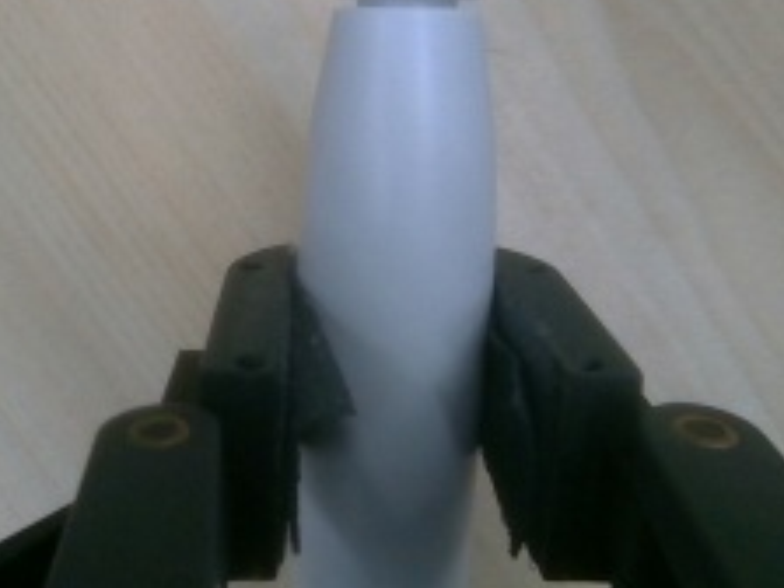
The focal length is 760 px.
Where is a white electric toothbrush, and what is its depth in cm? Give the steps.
Position in the image: (400, 194)
Endpoints: (299, 254), (491, 256)
Apparent size = √((491 - 299)² + (256 - 254)²) = 192 px
Real size ≈ 2.2 cm
Depth = focal length · real size / apparent size = 760 · 2.2 / 192 = 8.7 cm
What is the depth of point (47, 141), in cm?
15.1
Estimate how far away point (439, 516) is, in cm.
9.2
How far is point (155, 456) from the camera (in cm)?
6.6
